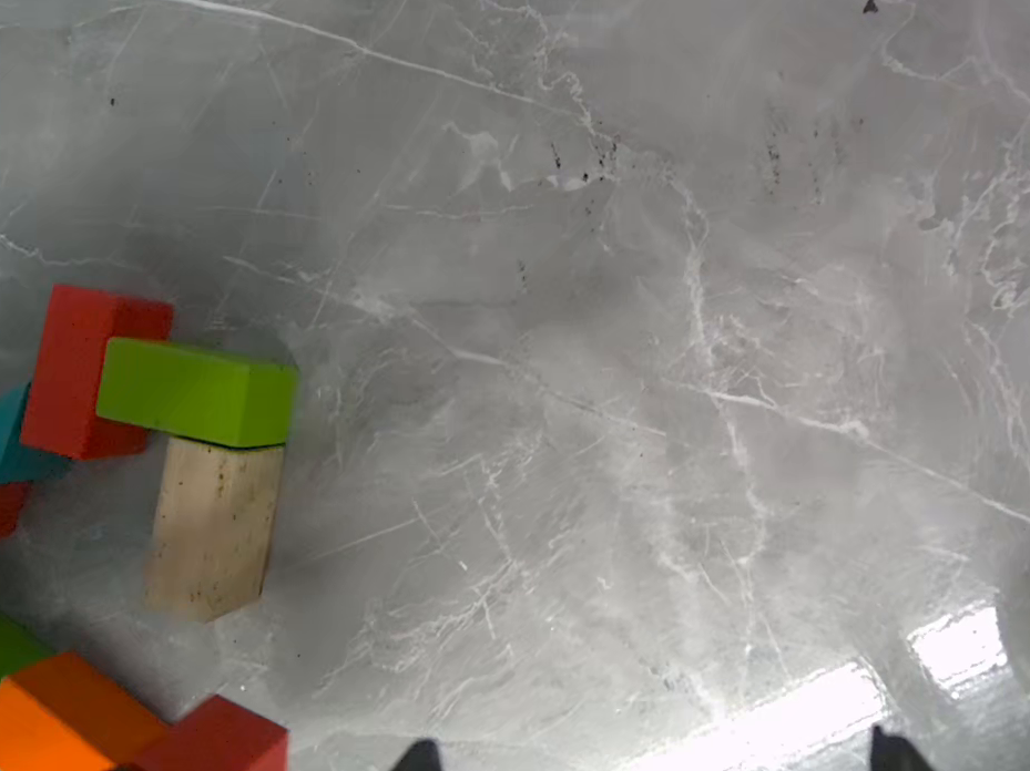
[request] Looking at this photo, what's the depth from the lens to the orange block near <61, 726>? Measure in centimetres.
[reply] 28 cm
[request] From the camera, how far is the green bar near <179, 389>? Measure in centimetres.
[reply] 28 cm
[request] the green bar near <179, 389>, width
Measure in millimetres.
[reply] 32 mm
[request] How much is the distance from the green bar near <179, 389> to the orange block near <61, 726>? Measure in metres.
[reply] 0.13 m
